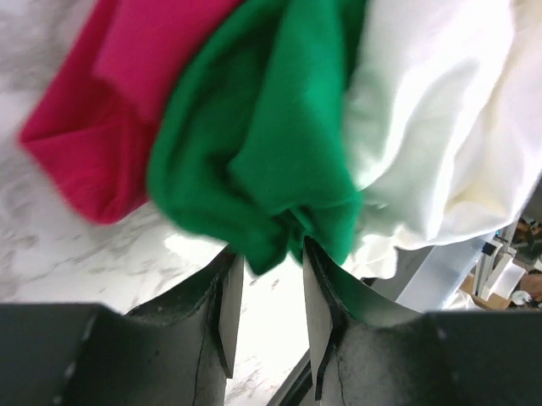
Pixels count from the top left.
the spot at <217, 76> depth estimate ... 9 cm
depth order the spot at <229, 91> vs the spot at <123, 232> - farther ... The spot at <123, 232>
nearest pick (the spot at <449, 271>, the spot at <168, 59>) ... The spot at <168, 59>
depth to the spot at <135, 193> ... 11 cm
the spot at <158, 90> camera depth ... 9 cm
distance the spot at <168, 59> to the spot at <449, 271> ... 70 cm
